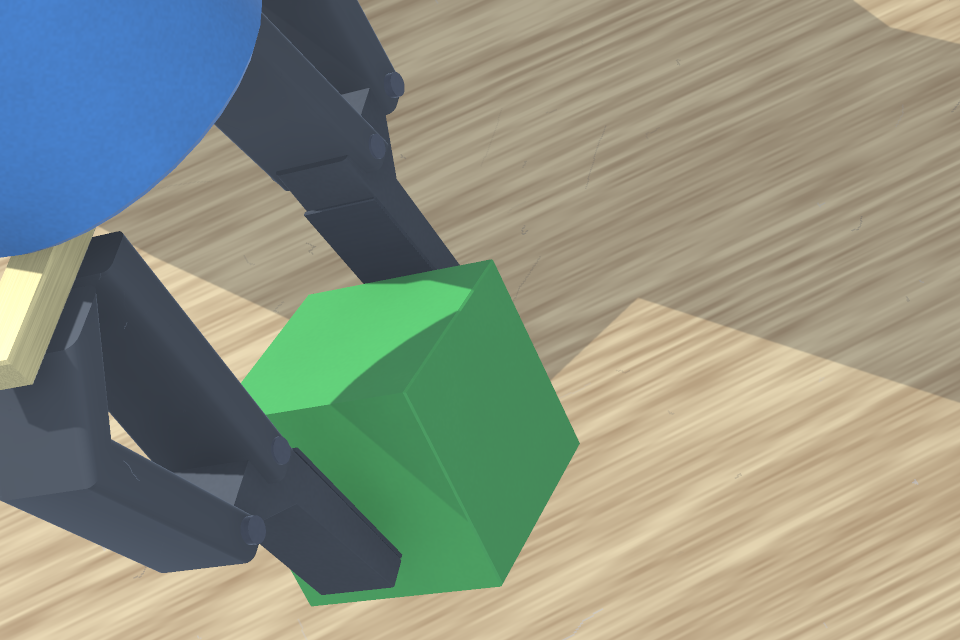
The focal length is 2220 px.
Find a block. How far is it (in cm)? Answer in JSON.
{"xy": [422, 420], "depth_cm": 37.4}
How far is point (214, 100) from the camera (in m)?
0.323
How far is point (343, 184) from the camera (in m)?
0.396
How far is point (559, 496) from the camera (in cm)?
49.8
